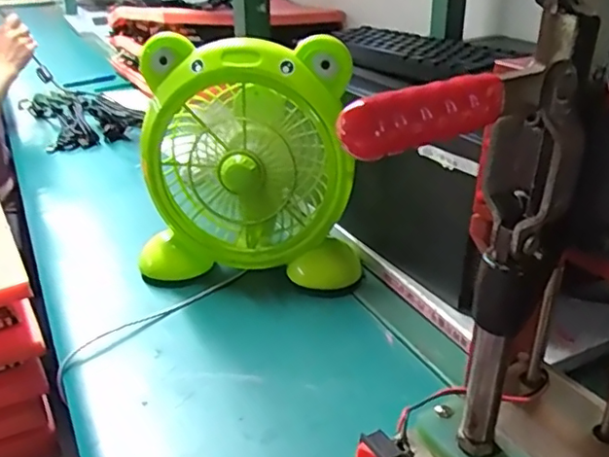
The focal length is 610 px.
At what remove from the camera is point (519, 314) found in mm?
252

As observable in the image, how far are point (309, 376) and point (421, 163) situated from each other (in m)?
0.328

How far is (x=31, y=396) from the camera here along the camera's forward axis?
2.521 ft

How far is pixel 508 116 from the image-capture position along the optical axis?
0.222 meters

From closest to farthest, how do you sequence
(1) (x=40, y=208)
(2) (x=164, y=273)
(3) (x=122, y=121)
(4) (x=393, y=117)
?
1. (4) (x=393, y=117)
2. (2) (x=164, y=273)
3. (1) (x=40, y=208)
4. (3) (x=122, y=121)

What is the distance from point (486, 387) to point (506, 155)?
108 millimetres

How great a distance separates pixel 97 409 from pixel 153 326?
0.128m

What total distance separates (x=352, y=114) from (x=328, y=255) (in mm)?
532

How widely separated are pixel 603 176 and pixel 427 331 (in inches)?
16.66

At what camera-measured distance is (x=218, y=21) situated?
1.478m

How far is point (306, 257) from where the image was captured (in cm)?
70.3

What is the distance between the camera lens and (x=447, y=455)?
0.971 feet

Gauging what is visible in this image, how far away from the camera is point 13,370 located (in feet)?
2.516

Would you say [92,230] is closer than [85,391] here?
No

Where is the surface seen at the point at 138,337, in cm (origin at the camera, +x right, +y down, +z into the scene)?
(-17.3, 11.4, 63.2)

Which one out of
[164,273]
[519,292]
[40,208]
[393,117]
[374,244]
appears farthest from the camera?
[40,208]

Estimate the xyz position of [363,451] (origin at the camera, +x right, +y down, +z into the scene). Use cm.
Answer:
(2.8, 10.8, 29.3)

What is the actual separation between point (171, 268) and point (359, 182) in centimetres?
24.6

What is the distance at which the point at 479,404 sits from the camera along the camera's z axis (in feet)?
0.904

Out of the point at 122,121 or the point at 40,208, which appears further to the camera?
the point at 122,121

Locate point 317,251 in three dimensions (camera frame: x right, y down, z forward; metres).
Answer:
(0.015, 0.026, 0.702)

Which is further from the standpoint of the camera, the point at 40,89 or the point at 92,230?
the point at 40,89

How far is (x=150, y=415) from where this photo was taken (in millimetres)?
522
